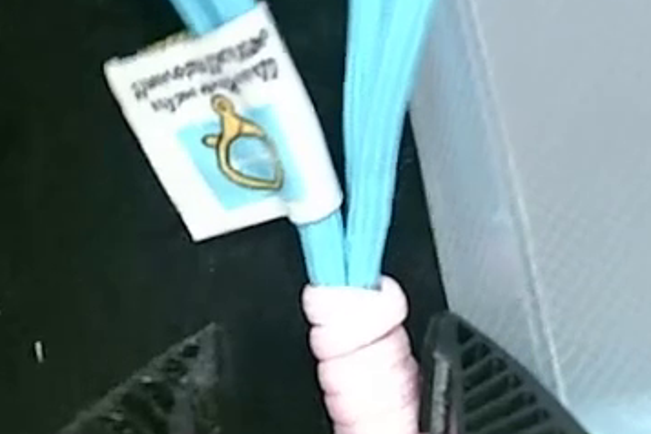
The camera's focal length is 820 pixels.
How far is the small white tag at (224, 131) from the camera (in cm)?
12.7
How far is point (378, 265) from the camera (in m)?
0.123
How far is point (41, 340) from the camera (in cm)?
13.5
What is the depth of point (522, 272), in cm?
13.3
